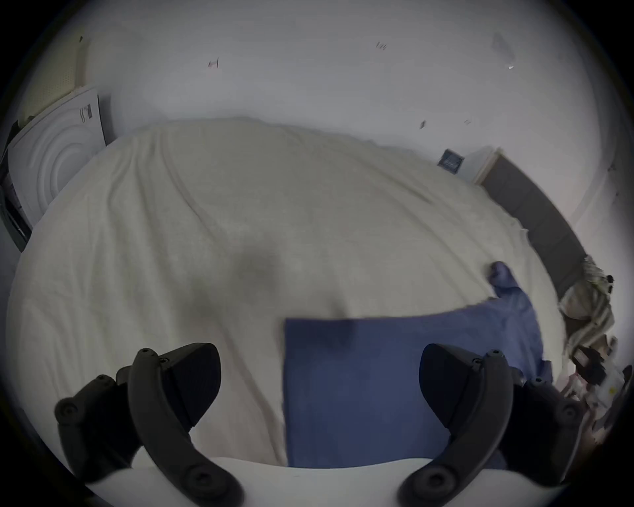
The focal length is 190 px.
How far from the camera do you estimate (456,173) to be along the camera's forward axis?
89.9 cm

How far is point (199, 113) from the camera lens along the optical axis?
0.547m

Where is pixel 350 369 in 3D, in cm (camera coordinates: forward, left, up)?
(15.9, -3.2, -11.2)

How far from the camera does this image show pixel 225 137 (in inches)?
16.18

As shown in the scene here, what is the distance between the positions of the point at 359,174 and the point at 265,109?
542 mm

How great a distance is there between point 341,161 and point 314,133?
231 millimetres

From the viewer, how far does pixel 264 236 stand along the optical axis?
0.764 feet

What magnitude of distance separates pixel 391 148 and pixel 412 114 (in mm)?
244

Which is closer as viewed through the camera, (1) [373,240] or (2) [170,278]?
(2) [170,278]

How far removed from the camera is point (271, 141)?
0.439 meters

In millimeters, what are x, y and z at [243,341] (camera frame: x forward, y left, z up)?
(152, 67, -80)

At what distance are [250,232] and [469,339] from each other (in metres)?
0.359

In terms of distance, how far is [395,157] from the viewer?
1.993 feet

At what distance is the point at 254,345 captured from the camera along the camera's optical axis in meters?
0.153

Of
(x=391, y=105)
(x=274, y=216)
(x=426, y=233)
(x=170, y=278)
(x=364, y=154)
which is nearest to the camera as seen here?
(x=170, y=278)

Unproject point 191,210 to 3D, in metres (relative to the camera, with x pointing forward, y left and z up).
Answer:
(0.227, 0.181, 0.062)

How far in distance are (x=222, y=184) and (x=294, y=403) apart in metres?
0.324

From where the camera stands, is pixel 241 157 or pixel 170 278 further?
pixel 241 157

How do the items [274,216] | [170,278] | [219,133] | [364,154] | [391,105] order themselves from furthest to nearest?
1. [391,105]
2. [364,154]
3. [219,133]
4. [274,216]
5. [170,278]

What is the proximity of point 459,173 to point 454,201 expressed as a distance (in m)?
0.679

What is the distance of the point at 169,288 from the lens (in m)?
0.157

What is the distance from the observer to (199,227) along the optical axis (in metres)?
0.214

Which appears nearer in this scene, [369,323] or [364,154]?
[369,323]
